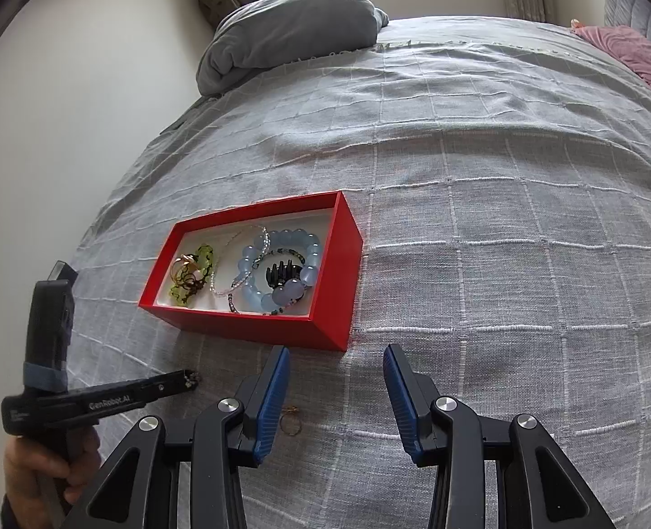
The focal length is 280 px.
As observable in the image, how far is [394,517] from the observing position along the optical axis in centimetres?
10.8

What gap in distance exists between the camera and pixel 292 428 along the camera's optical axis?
16.3cm

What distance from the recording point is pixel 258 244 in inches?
7.98

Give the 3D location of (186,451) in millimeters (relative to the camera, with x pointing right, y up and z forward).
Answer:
(-42, -55, 62)

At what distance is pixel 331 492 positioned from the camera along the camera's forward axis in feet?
0.421

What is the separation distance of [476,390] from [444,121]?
0.269 metres

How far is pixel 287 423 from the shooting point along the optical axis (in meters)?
0.166

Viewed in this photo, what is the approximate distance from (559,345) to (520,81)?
443 millimetres

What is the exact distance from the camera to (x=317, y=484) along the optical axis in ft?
0.440

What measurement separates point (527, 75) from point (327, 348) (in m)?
0.571

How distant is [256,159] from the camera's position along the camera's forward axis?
0.377 m

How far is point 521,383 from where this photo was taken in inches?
4.95

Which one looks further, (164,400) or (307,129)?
(307,129)

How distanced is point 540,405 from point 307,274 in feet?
0.540

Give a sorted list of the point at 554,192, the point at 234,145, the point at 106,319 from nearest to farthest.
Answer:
1. the point at 554,192
2. the point at 106,319
3. the point at 234,145

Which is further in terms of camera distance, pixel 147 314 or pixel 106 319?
pixel 106 319

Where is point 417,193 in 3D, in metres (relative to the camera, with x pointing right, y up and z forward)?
(0.082, 0.064, 0.236)

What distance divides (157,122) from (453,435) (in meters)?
1.891

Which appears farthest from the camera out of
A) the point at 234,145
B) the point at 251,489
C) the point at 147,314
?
the point at 234,145

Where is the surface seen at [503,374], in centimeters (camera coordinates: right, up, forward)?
(10.8, -6.5, 13.4)

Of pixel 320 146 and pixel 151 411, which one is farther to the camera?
pixel 320 146

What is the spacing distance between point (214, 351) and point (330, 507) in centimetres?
15.7

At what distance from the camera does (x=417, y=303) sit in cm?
18.0
